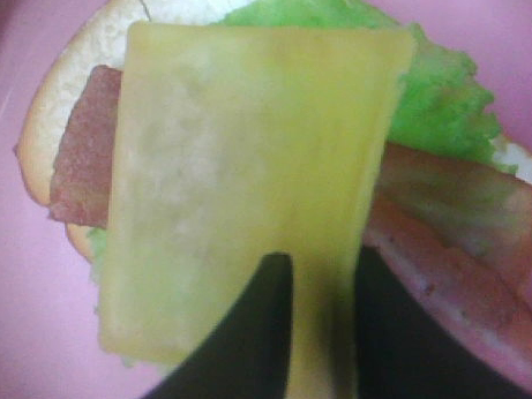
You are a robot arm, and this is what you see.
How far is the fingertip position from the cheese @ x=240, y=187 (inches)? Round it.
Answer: About 1 inch.
